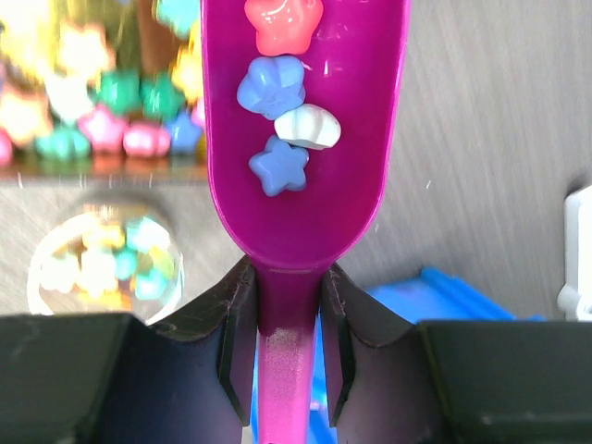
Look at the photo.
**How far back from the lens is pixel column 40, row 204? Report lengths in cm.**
23.3 cm

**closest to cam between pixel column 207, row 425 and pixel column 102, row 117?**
pixel column 207, row 425

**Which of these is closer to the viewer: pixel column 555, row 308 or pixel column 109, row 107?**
pixel column 109, row 107

